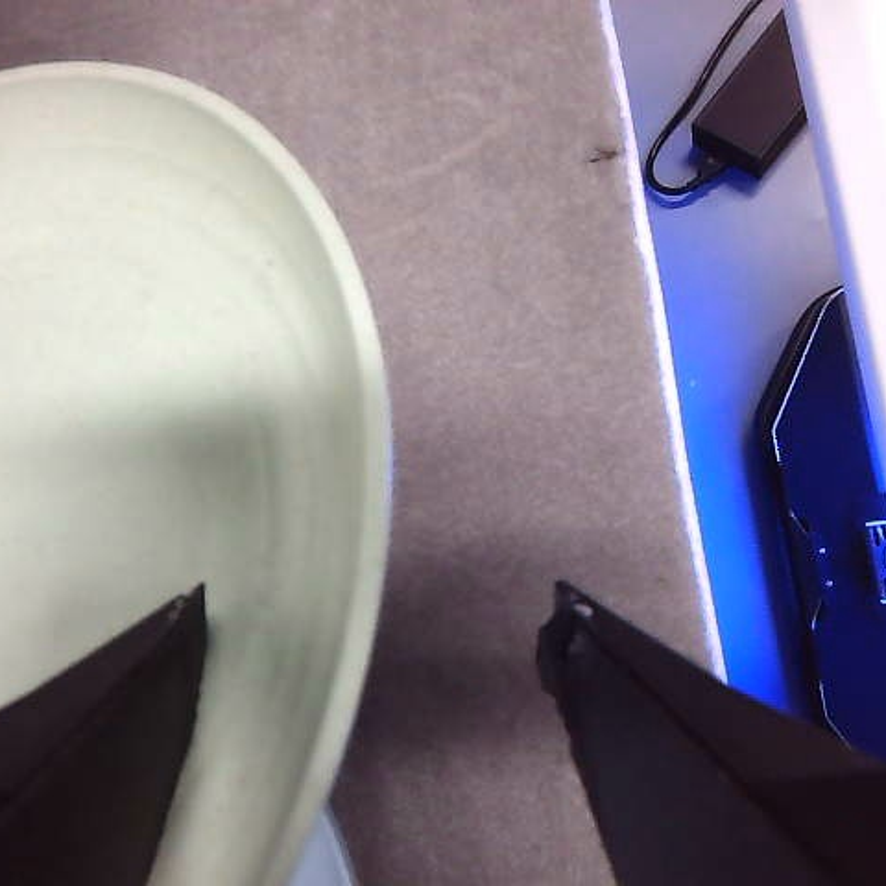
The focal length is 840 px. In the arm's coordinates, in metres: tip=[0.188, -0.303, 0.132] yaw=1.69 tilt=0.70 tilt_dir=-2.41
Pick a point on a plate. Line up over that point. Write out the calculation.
Plate: at (87, 397)
Where the gripper would land: (377, 613)
Error right in the picture ~ -0.068 m
Error up in the picture ~ 0.044 m
Picture right, in the arm's axes = (cos(yaw), sin(yaw)) = (cos(1.69), sin(1.69)) = (-0.119, 0.993)
Picture up, in the arm's axes = (-sin(yaw), cos(yaw)) = (-0.993, -0.119)
Move = error right * picture right + error up * picture up = -0.068 * (-0.119, 0.993) + 0.044 * (-0.993, -0.119) = (-0.036, -0.073) m
Goal = tip + move = (0.188, -0.303) + (-0.036, -0.073) = (0.152, -0.376) m
Length of the move = sqrt((-0.036)**2 + (-0.073)**2) = 0.081 m
Lined up before the move (within 0.02 m)? 0.081 >= 0.02, so no
